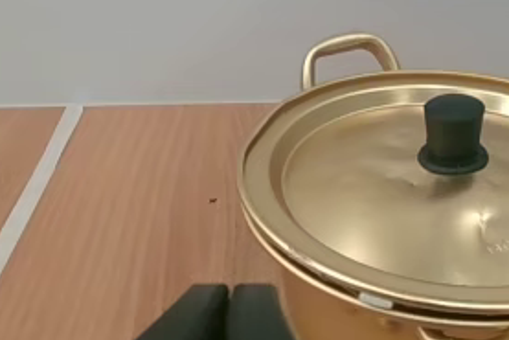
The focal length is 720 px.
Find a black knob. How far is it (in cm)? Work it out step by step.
Position in the image: (451, 133)
Endpoints: (452, 94), (452, 175)
Size in the image = 175 - 94 = 81 px
Real size ≈ 3.2 cm
Distance from the camera = focal length * real size / size in the image = 720 * 3.2 / 81 = 28.4 cm
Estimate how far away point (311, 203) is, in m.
0.28
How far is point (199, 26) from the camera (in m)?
0.47
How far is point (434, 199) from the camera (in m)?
0.27
